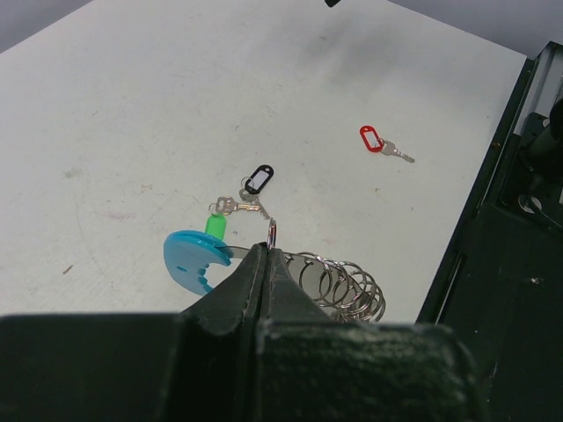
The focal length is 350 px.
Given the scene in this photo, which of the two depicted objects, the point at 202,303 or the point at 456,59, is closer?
the point at 202,303

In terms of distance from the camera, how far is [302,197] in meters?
0.44

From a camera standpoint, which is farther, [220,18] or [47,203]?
[220,18]

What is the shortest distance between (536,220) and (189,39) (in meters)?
0.58

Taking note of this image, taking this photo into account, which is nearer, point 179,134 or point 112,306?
point 112,306

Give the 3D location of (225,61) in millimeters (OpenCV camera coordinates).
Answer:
(-86, -245, 551)

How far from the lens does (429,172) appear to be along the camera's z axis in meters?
0.47

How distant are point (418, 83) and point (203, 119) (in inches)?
13.64

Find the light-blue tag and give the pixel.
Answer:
[192, 259]

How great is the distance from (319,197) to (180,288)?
0.20 metres

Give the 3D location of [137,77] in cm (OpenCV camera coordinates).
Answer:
(-21.6, -20.8, 52.2)

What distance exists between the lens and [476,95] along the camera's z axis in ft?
1.81

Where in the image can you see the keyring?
(339, 286)

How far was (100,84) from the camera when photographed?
50.9 cm

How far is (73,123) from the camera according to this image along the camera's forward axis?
18.55 inches

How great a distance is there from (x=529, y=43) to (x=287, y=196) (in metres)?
0.58

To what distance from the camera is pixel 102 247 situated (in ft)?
1.27

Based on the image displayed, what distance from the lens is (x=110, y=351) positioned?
0.03 metres

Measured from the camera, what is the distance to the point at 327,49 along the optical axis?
58.1 centimetres
